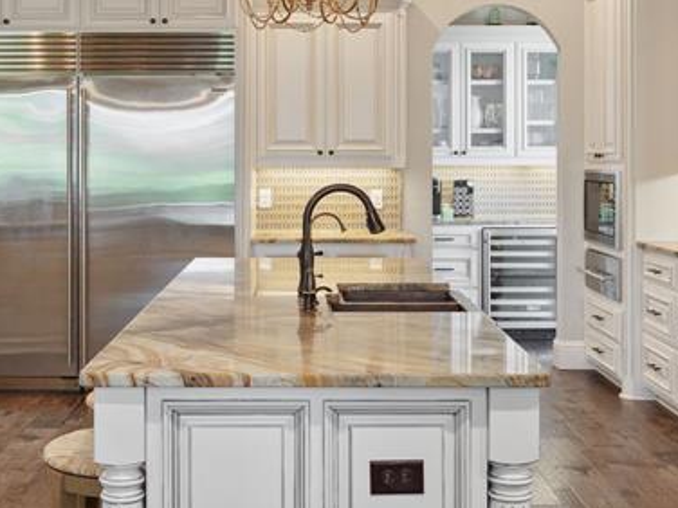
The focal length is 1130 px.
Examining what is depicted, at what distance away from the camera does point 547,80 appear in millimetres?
8326

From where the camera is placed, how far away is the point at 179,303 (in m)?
3.54

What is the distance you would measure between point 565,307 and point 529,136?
163cm

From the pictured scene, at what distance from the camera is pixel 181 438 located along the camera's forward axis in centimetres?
261

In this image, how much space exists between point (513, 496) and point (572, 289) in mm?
4784

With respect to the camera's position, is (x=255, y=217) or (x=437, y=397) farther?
(x=255, y=217)

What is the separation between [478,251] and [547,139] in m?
1.02

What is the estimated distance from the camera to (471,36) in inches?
320

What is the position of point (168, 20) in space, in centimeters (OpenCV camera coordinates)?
(-99, -135, 640)

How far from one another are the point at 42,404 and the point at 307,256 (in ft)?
11.1

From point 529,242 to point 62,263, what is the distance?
344cm

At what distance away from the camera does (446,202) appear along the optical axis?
27.6ft

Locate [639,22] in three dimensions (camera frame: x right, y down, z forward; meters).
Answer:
(1.66, -1.29, 6.18)

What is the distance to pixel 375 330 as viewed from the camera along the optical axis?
9.95 ft

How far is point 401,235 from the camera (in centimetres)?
650

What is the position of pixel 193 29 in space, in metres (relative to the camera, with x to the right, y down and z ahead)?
(-0.84, -1.30, 6.40)

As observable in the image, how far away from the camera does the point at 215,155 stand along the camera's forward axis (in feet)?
21.1

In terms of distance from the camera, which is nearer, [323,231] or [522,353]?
[522,353]

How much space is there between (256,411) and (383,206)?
4.36 metres

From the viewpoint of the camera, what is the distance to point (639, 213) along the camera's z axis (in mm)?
6336
